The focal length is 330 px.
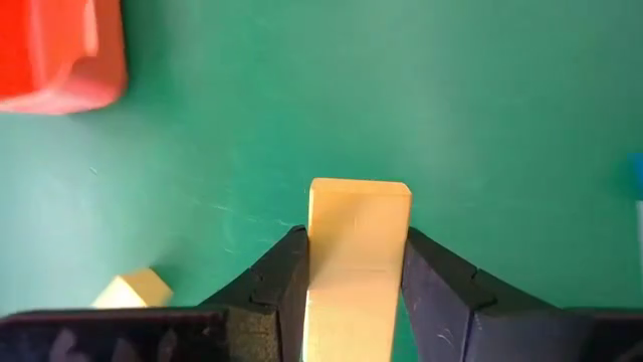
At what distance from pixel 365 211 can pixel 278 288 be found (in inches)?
1.38

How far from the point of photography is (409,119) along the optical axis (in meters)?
0.222

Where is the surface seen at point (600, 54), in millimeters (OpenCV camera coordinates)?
(173, -81, 202)

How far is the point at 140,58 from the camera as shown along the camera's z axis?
0.837 ft

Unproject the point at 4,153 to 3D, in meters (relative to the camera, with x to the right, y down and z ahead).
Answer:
(-0.274, -0.026, 0.276)

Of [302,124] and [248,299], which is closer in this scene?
[248,299]

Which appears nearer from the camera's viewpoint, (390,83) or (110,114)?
(390,83)

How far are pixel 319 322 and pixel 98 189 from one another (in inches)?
9.75

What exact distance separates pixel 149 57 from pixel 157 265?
0.164 metres

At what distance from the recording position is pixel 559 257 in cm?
20.8

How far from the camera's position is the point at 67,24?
0.257 m

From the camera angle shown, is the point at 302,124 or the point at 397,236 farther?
the point at 302,124

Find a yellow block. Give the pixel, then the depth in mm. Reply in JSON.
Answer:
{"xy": [357, 261], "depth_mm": 94}

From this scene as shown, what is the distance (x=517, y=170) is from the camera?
0.211 m

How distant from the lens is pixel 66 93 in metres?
0.222

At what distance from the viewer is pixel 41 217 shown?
0.271 meters

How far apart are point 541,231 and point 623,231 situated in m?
0.047

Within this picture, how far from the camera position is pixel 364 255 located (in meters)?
0.094
